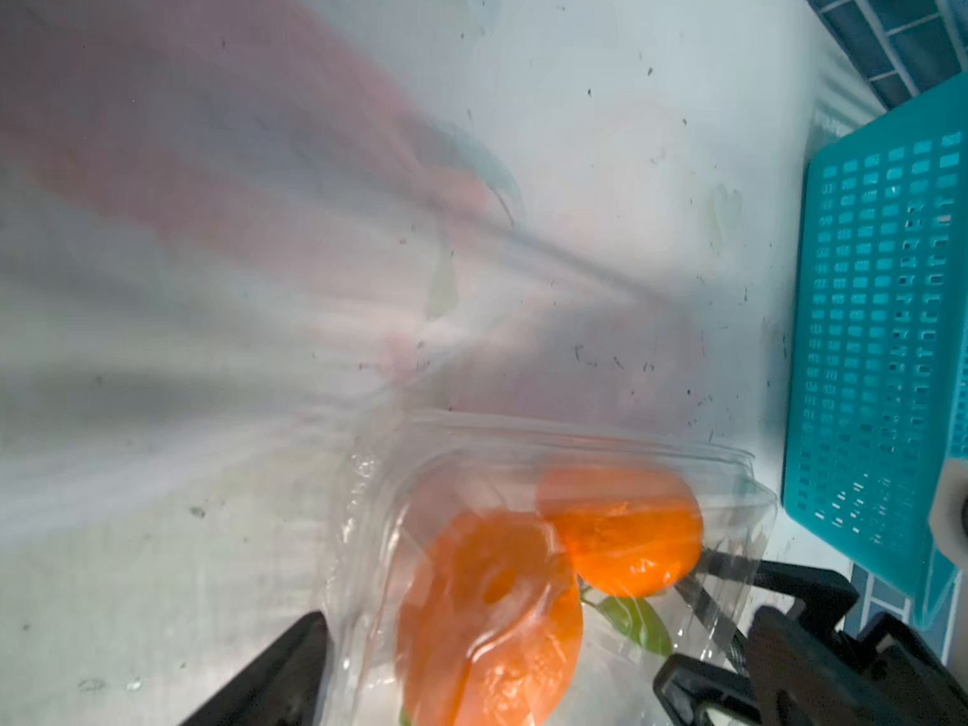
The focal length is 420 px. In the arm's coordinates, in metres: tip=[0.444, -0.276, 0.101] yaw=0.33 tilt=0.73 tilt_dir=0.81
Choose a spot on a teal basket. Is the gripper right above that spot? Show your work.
Teal basket: pixel (923, 196)
Spot straight below the gripper: (399, 485)
Gap right in the image ≈ 0.305 m
Gap up in the image ≈ 0.123 m
Image right, in the arm's axes = (cos(yaw), sin(yaw)) = (cos(0.33), sin(0.33)) = (0.946, 0.324)
Image up, in the arm's axes = (-sin(yaw), cos(yaw)) = (-0.324, 0.946)
Move = gap right × image right + gap up × image up = 0.305 × (0.946, 0.324) + 0.123 × (-0.324, 0.946) = (0.249, 0.215) m
New position = tip + move = (0.444, -0.276) + (0.249, 0.215) = (0.693, -0.061) m
Distance to move = √(0.249² + 0.215²) = 0.329 m
Lined up (within 0.02 m)? 0.329 ≥ 0.02, so no
